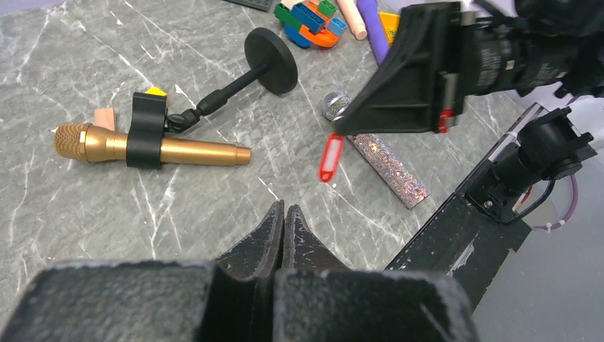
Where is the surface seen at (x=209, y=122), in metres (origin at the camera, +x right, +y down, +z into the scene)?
(-0.143, -0.080, 0.482)

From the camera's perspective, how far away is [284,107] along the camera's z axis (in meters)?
0.532

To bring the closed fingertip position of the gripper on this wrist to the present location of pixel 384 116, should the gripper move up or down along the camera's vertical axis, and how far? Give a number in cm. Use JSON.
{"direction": "up", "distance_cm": 6.7}

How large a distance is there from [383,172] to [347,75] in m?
0.238

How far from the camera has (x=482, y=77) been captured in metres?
0.248

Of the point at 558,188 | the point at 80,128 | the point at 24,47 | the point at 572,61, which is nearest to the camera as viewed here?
the point at 572,61

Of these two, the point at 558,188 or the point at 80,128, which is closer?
the point at 80,128

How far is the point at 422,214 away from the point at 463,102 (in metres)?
0.265

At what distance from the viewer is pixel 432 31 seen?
0.756 feet

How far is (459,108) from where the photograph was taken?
0.252 m

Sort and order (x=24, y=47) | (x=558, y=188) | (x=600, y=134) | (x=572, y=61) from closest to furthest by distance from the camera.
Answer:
(x=572, y=61) < (x=600, y=134) < (x=24, y=47) < (x=558, y=188)

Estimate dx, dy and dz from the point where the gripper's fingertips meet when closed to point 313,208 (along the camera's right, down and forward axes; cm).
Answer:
(2.3, 3.3, 29.3)

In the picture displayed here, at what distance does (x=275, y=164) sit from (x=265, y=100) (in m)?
0.131

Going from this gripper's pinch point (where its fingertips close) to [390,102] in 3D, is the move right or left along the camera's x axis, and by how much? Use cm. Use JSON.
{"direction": "right", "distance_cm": 8.3}

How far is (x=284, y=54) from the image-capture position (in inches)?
17.85

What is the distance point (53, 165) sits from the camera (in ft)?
1.290

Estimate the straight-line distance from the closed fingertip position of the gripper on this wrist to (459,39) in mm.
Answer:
189

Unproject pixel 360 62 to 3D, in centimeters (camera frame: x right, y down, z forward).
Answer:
(12.3, -23.2, 64.3)

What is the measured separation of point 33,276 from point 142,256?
107 millimetres

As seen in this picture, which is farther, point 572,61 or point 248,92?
point 248,92

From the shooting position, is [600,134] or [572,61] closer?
[572,61]

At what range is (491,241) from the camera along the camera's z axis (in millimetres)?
474

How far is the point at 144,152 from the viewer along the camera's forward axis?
1.256 feet

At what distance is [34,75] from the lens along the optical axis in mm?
457

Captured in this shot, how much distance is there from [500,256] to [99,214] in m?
0.563

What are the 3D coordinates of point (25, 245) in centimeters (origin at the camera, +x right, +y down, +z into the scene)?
(-30.8, 8.1, 34.1)

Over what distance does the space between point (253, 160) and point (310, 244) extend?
37.7 cm
